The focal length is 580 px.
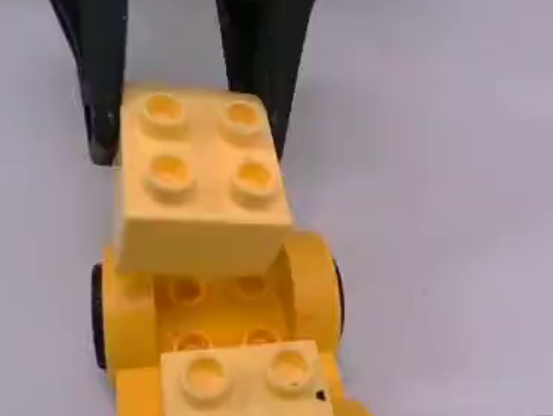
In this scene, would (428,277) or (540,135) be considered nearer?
(428,277)

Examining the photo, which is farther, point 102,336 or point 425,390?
point 425,390

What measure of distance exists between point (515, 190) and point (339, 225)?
0.238 ft

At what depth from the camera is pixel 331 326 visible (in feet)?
0.465

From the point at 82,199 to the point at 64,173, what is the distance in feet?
0.043

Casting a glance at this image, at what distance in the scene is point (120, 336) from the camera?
129 millimetres

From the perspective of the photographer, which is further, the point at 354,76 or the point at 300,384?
the point at 354,76

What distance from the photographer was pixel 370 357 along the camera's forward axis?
166 millimetres

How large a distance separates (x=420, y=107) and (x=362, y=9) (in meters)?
0.073

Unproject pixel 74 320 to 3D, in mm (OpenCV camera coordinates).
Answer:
(-57, 32, 159)

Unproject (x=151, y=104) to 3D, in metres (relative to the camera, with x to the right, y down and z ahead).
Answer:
(-0.026, -0.022, 0.121)

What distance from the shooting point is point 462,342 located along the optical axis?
0.571 feet

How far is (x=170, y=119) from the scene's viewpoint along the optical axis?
12.0 cm

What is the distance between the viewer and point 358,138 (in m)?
0.227

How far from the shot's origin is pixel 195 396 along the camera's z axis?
0.107 m

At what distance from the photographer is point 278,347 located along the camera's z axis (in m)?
0.118

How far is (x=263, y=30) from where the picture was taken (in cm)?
13.6

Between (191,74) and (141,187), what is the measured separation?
0.454 feet

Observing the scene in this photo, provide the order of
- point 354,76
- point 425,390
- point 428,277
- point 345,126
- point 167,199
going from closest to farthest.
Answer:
point 167,199 → point 425,390 → point 428,277 → point 345,126 → point 354,76

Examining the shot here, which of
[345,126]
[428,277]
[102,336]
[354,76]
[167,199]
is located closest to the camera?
[167,199]

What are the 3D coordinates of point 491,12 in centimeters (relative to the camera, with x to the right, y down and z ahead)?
(10.9, -9.9, 30.6)

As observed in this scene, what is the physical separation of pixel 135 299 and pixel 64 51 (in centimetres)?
14.7

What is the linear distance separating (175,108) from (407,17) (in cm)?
20.2
